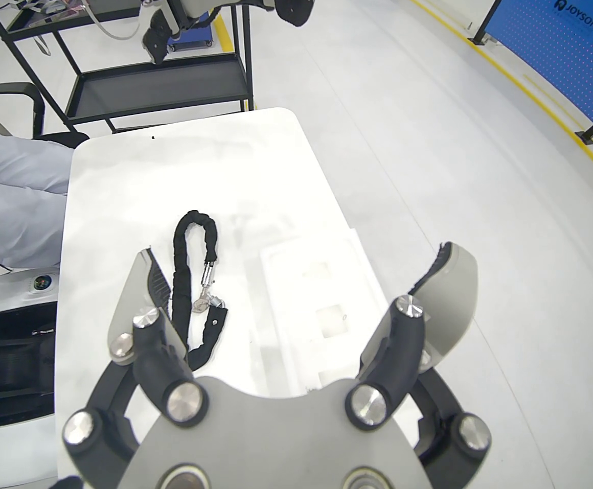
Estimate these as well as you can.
the black shelf cart at (157, 76) depth beyond the small silvery key at (203, 303)	57.3 centimetres.
depth at the point at (342, 117)	160.5 centimetres.
more remote of the point at (151, 483) and the point at (400, 62)	The point at (400, 62).
the point at (242, 33) range from camera	198.0 centimetres.
the point at (123, 321) z distance from camera	8.3 centimetres.
